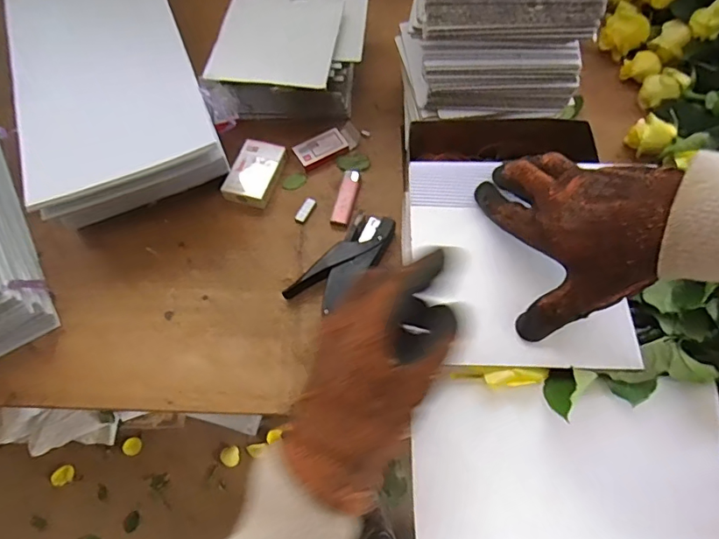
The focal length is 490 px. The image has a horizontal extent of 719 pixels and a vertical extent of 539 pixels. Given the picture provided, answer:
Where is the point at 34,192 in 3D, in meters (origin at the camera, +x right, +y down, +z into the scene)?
(-0.348, -0.082, 0.524)

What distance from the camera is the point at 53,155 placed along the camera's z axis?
0.55 metres

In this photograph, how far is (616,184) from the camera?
0.30m

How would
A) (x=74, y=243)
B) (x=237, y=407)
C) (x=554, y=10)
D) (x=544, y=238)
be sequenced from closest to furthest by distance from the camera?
(x=544, y=238) < (x=554, y=10) < (x=237, y=407) < (x=74, y=243)

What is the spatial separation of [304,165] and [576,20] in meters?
0.35

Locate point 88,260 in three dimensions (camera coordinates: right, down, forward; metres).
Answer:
(-0.337, -0.011, 0.608)

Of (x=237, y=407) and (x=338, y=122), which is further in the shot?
(x=338, y=122)

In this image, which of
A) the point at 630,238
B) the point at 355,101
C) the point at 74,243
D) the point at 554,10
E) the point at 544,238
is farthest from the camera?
the point at 355,101

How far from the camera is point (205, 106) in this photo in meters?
0.60

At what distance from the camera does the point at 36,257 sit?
2.002 ft

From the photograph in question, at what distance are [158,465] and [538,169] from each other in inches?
50.42

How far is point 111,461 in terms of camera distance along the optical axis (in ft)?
4.22

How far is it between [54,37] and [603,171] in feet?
2.29

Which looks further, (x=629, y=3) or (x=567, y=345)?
(x=629, y=3)

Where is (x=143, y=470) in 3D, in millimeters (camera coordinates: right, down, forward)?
(-564, 524, 1275)

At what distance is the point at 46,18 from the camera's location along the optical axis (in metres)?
0.67

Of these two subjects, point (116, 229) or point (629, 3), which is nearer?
point (116, 229)

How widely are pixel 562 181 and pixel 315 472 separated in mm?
244

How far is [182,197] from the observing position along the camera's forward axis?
0.64 meters

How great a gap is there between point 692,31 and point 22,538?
1717mm

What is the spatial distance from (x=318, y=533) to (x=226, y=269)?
0.40 metres

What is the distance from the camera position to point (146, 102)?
1.975ft

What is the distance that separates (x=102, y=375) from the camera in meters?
0.53
